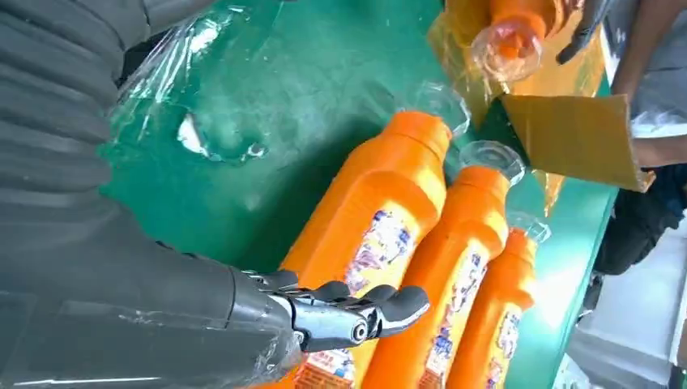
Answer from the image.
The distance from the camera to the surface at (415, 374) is 24.4 centimeters.
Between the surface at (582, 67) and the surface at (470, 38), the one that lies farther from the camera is the surface at (582, 67).
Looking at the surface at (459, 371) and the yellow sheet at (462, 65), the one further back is the yellow sheet at (462, 65).
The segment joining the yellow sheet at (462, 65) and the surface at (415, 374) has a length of 30.3 centimeters.
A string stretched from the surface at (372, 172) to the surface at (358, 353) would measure 11.2 centimeters.
